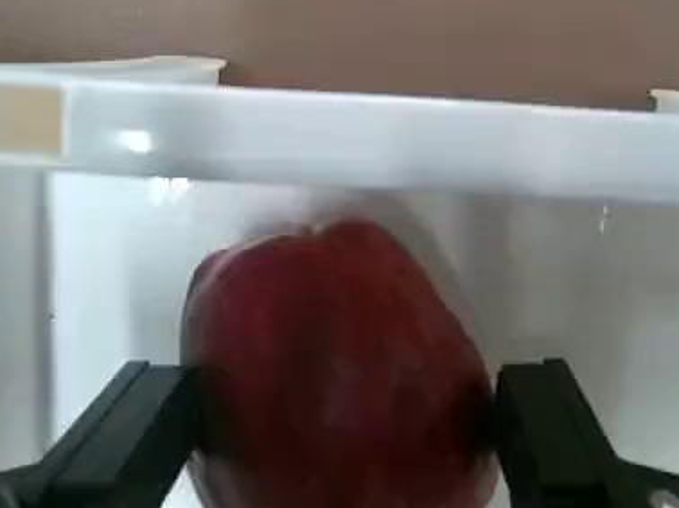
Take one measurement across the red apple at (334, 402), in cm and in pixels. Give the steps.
True size ~ 5.2 cm
Edges: (209, 411), (489, 393)
Size in the image = sqrt((489 - 209)**2 + (411 - 393)**2) = 281 px
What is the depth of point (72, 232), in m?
0.191
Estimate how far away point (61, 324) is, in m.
0.194
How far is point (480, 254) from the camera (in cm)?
20.1
